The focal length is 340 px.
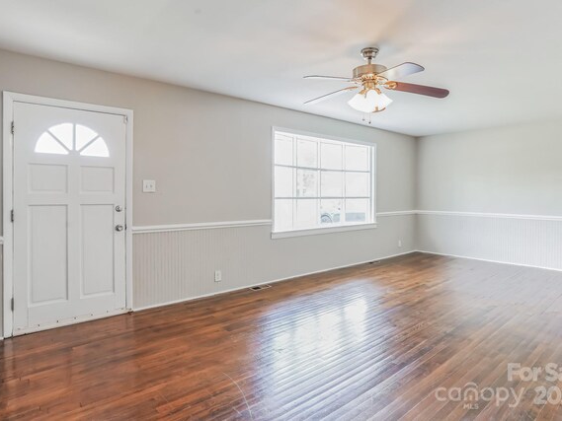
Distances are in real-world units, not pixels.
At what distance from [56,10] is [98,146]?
4.23ft

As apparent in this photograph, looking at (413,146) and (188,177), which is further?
(413,146)

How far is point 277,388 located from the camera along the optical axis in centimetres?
210

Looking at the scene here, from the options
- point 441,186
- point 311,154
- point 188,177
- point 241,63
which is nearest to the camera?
point 241,63

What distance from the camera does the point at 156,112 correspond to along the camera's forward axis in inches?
141

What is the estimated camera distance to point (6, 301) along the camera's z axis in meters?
2.88

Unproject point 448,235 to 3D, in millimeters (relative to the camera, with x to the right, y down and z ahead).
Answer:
(3256, 479, 6469)

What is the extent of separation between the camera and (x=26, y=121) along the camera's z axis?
116 inches

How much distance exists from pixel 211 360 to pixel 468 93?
383 centimetres

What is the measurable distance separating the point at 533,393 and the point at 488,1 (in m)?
2.37

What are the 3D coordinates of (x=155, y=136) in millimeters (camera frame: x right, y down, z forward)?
(-1301, -770, 3588)

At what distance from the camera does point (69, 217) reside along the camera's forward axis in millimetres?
3139

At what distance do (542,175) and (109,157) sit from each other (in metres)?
6.12

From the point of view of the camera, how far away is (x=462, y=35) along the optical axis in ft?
7.90

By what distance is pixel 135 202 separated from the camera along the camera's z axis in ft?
11.5

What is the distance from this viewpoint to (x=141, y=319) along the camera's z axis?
3278 mm

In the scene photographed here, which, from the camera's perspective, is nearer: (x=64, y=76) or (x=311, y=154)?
(x=64, y=76)

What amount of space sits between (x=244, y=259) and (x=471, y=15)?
3.34 metres

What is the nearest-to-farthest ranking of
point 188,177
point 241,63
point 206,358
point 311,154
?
1. point 206,358
2. point 241,63
3. point 188,177
4. point 311,154

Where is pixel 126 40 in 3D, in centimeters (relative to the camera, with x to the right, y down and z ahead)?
(-117, -130, 264)

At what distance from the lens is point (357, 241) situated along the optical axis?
5.72 m

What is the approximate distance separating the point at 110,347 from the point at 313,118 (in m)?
3.82

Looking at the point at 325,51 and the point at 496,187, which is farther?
the point at 496,187
